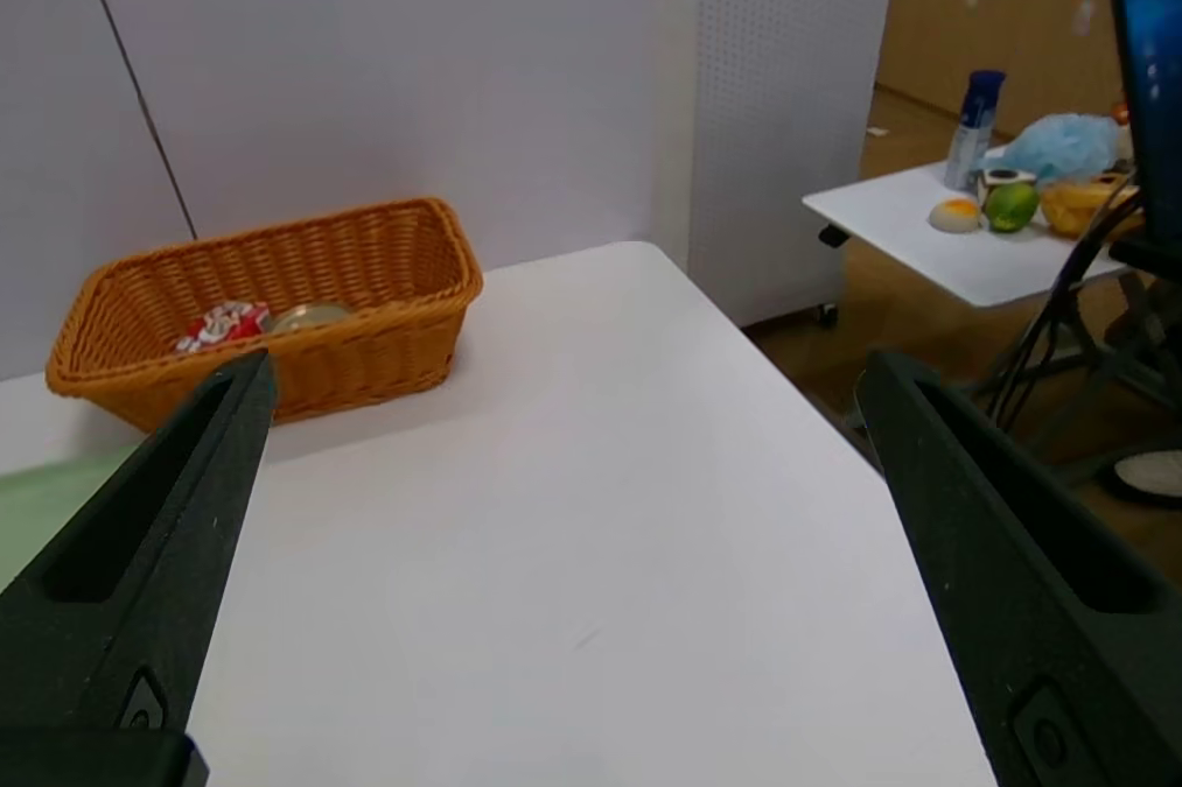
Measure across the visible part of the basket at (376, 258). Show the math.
True span ≈ 28.8 cm
Edge pixels: (47, 370), (480, 283)
Span in the image = √((480 - 47)² + (370 - 283)²) = 442 px
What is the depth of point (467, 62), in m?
0.611
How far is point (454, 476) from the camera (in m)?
0.491
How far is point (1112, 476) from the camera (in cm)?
137.4
